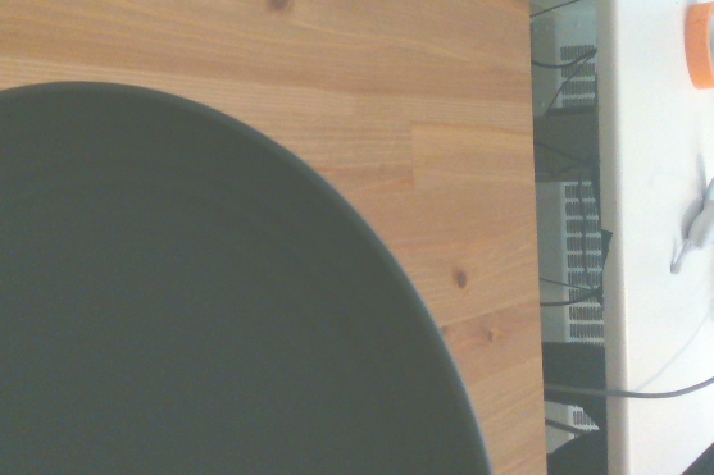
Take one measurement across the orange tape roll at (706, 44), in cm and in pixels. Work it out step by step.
Physical span: about 10.7 cm
Edges: (701, 2), (712, 89)
Span in the image = sqrt((712 - 701)^2 + (89 - 2)^2) = 88 px
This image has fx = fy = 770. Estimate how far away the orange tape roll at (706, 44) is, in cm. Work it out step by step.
Distance from the camera = focal length * physical span / span in the image = 770 * 10.7 / 88 = 93.6 cm
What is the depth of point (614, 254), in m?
0.76
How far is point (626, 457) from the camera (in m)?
0.75
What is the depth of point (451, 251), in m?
0.54
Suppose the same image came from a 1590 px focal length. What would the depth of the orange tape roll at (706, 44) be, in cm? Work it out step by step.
Distance from the camera = focal length * physical span / span in the image = 1590 * 10.7 / 88 = 193.3 cm
